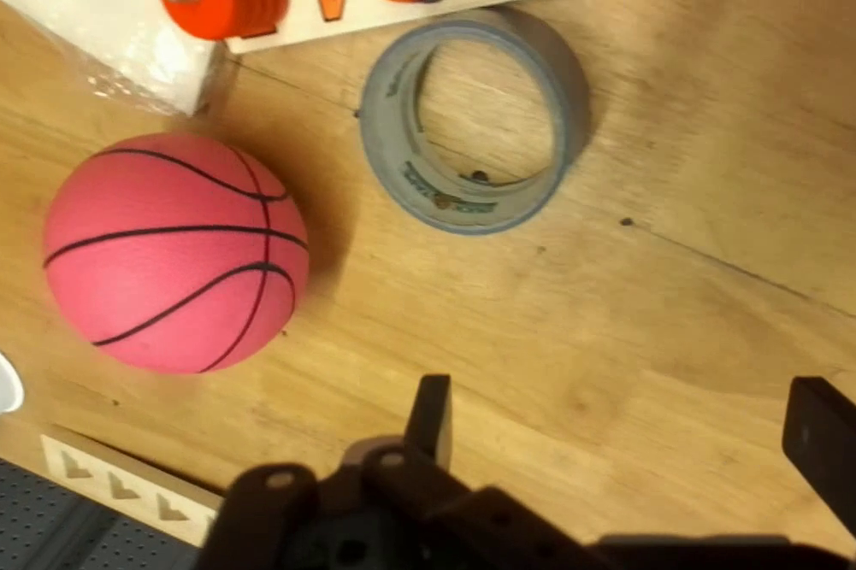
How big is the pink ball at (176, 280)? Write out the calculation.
Actual size: about 11.5 cm
Endpoints: (176, 133), (176, 373)
Size in the image = 373 - 133 = 240 px
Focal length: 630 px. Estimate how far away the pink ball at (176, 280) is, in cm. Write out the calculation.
Distance = focal length * actual size / size in the image = 630 * 11.5 / 240 = 30.2 cm
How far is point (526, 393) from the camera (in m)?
0.385
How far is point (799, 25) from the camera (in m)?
0.250
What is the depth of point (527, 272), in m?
0.341
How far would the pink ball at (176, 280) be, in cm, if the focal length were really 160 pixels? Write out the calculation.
Distance = focal length * actual size / size in the image = 160 * 11.5 / 240 = 7.7 cm
